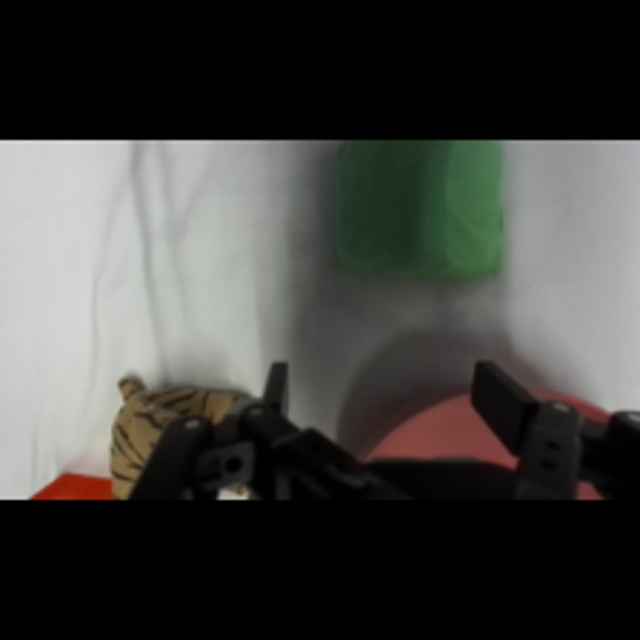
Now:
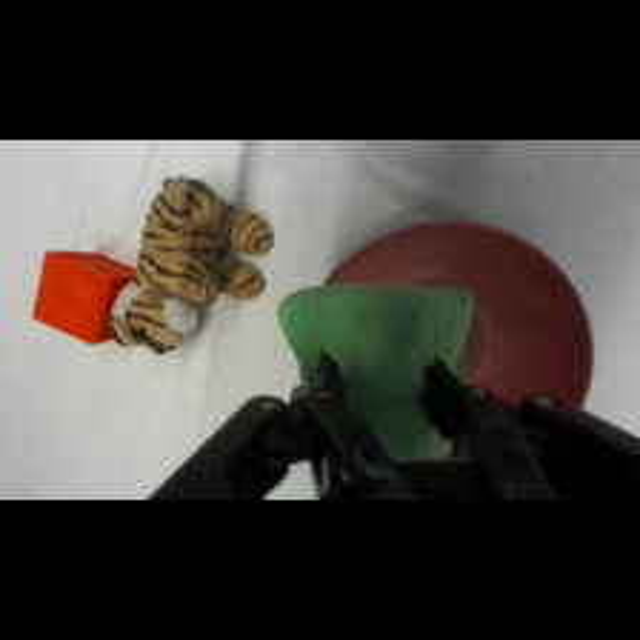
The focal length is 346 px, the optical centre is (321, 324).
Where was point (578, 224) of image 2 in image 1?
[593, 319]
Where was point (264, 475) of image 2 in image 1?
on the gripper
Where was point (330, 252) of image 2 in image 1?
[329, 411]
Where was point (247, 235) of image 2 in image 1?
hidden
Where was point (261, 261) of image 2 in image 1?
hidden
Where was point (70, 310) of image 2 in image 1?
out of view
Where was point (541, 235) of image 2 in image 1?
[557, 340]
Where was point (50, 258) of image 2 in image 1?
out of view
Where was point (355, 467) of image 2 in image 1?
on the gripper
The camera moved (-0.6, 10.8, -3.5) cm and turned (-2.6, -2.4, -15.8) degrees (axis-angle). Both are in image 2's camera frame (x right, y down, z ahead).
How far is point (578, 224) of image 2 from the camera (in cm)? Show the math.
Match in image 1: (593, 319)
Lens distortion: small
Without the rotation = (593, 319) rotated by (2.6, 2.4, 15.8) degrees = (609, 382)
Shift in y = 382 − 224 = 158 px
Pixels from centre = 382 − 324 = 58 px
Depth = (focal length × move down − pixels from centre × move ahead) / shift = (346 × 10.8 − 58 × (-3.5)) / 158 = (3736.8 − (-203)) / 158 = 3939.8 / 158 = 24.9 cm
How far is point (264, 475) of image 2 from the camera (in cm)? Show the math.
Match in image 1: it moves with the camera, so can't triangulate
Depth ≈ 10.5 cm
